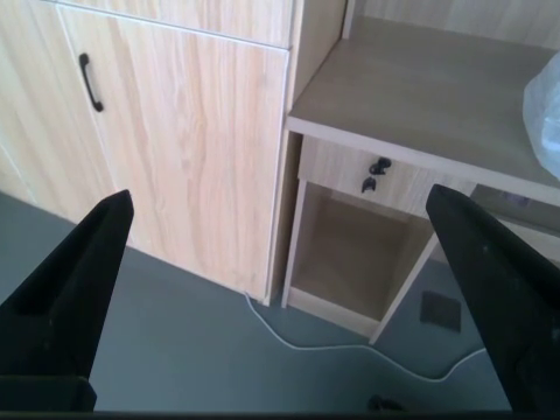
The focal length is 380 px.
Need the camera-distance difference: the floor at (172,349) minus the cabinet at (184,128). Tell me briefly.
Depth difference is 26.9 cm.
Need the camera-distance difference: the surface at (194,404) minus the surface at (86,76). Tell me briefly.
Depth difference is 22.5 cm.
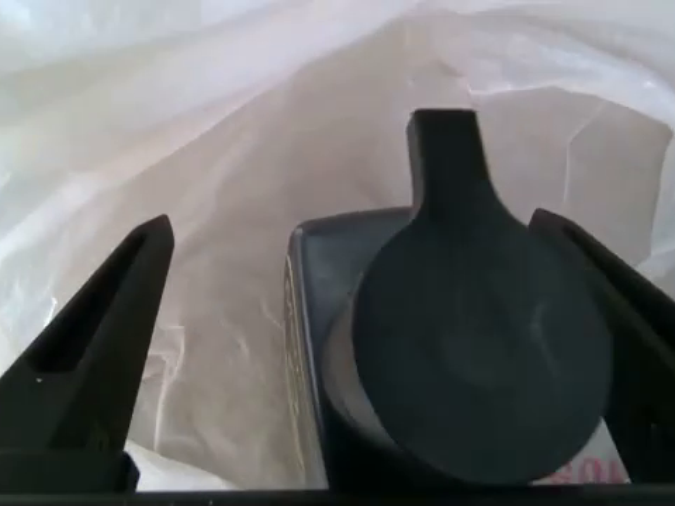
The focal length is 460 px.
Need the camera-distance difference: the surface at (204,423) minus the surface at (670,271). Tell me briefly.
Depth difference is -4.8 cm.
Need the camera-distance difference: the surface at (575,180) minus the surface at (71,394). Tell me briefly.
Depth difference is 14.1 cm.
